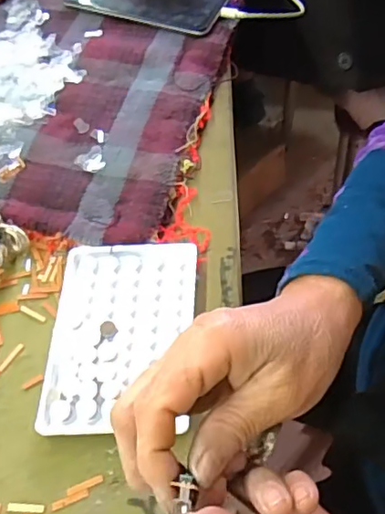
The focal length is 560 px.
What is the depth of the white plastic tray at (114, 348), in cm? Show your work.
Edge pixels: (141, 244), (103, 435)
Real span ≈ 13.0 cm
Apparent span = √((141 − 103)² + (435 − 244)²) = 195 px
Depth = focal length × real span ÷ apparent span = 560 × 13.0 ÷ 195 = 37.3 cm
